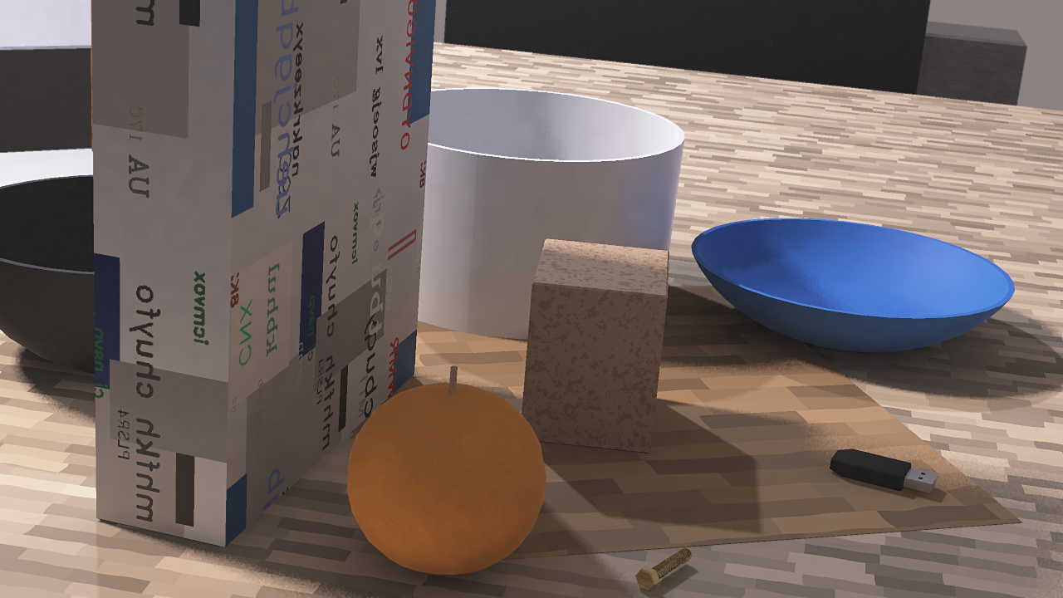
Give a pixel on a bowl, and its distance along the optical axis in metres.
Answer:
(850, 282), 0.954 metres

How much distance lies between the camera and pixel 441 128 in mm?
961

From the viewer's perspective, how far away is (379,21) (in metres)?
0.671

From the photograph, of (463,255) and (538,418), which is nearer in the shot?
(538,418)

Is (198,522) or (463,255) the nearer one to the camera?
(198,522)

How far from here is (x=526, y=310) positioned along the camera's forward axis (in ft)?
2.761

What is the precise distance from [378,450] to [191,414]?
0.238ft

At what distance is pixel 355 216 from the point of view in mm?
680

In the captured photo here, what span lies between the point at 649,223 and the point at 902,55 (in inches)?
46.63

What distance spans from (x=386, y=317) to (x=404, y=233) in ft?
0.127

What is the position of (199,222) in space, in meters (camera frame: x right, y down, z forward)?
(-0.115, -0.027, 0.574)

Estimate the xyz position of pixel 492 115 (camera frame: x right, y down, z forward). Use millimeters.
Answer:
(-23, -108, 973)

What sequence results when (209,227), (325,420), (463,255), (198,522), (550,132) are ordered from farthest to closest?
(550,132) > (463,255) > (325,420) > (198,522) > (209,227)

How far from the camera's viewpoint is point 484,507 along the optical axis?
57.3cm

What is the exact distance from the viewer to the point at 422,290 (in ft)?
2.804

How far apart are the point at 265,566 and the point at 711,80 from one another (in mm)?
1024

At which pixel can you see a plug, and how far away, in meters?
(881, 471), 0.706 meters

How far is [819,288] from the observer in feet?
3.116

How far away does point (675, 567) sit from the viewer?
0.619m
